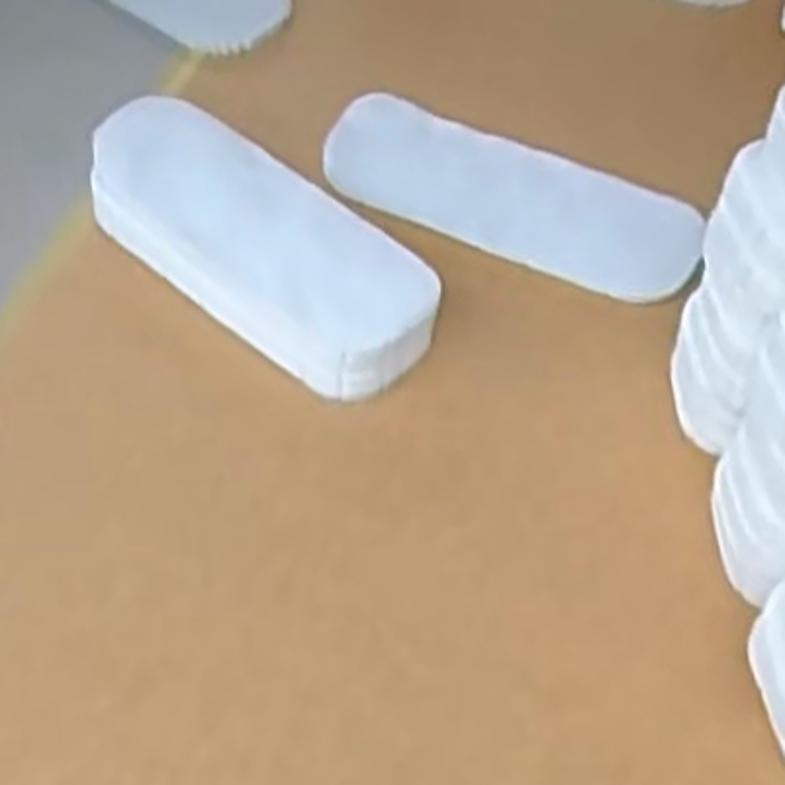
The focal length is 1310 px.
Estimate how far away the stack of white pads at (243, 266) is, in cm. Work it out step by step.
Endpoints: (96, 128), (417, 361)
Actual span ~ 18.6 cm
Apparent span = sqrt((417 - 96)**2 + (361 - 128)**2) = 397 px
Depth = focal length * actual span / apparent span = 1310 * 18.6 / 397 = 61.4 cm
